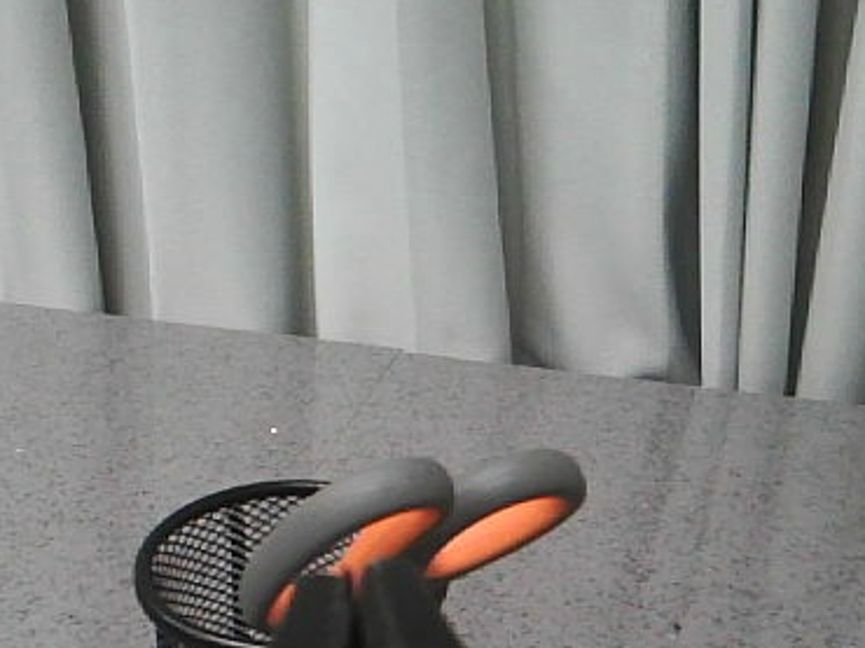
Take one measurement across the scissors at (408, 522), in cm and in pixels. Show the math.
Real size ≈ 7.5 cm
Edge pixels: (246, 567), (582, 476)
Size in the image = √((582 − 246)² + (567 − 476)²) = 348 px
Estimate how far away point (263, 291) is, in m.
0.76
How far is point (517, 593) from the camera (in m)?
0.48
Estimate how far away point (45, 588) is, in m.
0.48
